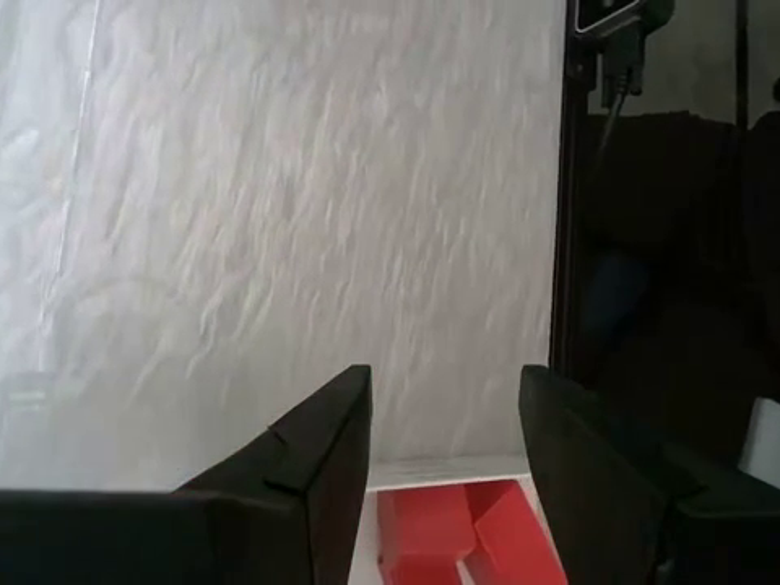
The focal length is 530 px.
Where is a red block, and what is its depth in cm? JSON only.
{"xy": [421, 514], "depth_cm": 19.3}
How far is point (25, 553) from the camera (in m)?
0.038
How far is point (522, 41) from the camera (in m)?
0.298
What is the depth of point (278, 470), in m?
0.063
